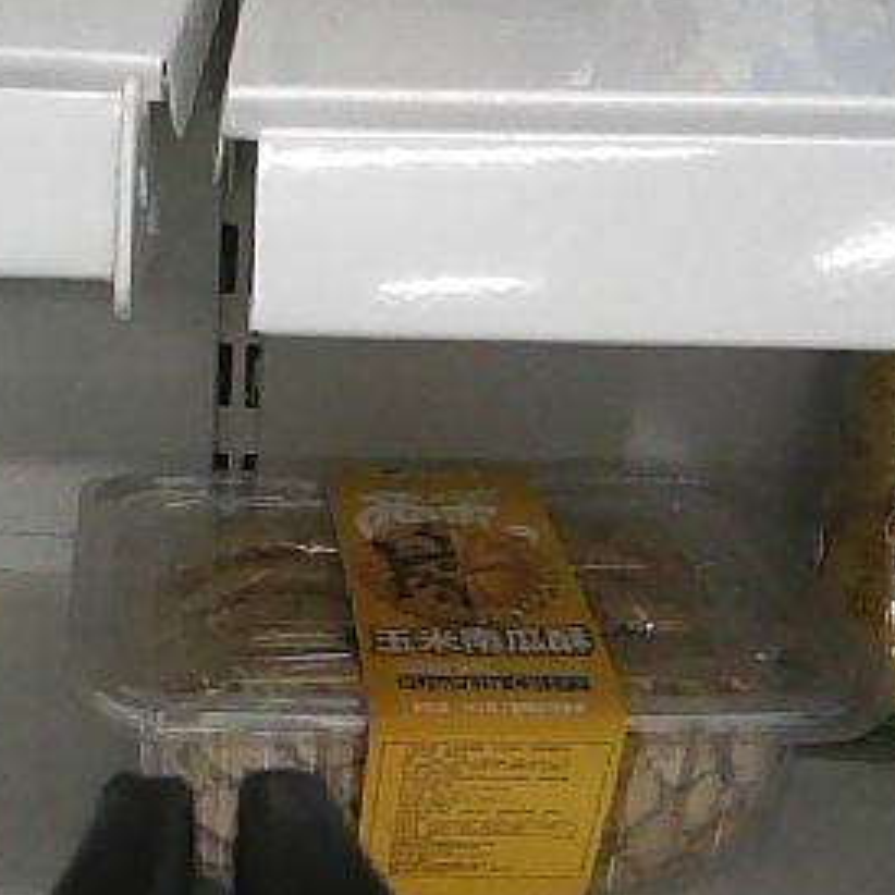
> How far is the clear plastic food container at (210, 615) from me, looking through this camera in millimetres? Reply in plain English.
Measured from the camera, the clear plastic food container at (210, 615) is 499 mm away.
